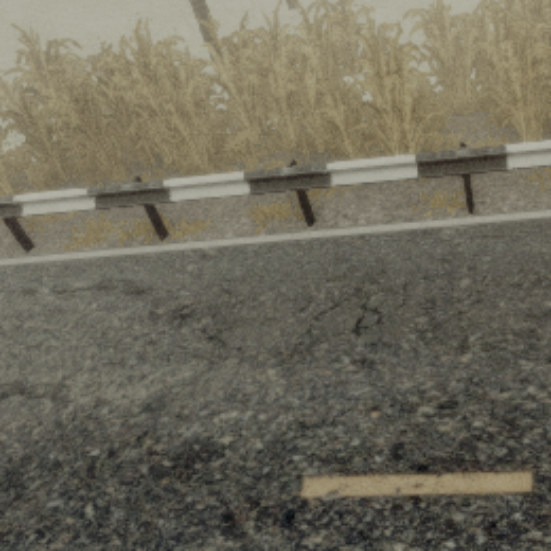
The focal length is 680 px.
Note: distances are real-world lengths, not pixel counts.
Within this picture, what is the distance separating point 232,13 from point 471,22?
10505mm

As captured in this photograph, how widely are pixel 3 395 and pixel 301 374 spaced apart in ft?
10.1

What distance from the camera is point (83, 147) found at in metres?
11.0

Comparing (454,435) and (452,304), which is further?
(452,304)

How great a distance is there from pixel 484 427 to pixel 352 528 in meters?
1.29

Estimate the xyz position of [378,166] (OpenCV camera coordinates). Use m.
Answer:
(1.19, -1.20, 7.57)

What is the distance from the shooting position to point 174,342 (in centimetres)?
729

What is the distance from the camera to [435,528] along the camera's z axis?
4.59 m

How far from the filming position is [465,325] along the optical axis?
6.12 m

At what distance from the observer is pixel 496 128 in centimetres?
932

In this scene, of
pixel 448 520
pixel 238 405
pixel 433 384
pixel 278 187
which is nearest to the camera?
pixel 448 520

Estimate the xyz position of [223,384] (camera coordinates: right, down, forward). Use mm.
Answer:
(-416, 1034, 6523)

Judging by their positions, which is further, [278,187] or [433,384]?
[278,187]

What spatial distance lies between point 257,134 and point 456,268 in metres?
4.46

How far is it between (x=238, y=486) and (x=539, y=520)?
2.38m

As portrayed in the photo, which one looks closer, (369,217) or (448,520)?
(448,520)

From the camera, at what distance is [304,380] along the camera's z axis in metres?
6.22

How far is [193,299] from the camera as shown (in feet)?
25.7

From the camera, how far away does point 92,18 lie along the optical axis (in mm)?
22911

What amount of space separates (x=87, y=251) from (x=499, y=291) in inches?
217

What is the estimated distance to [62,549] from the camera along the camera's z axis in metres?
5.61

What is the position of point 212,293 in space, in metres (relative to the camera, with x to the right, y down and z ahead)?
(-0.60, 0.23, 7.83)

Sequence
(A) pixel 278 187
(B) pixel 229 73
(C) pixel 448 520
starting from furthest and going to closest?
(B) pixel 229 73 > (A) pixel 278 187 > (C) pixel 448 520
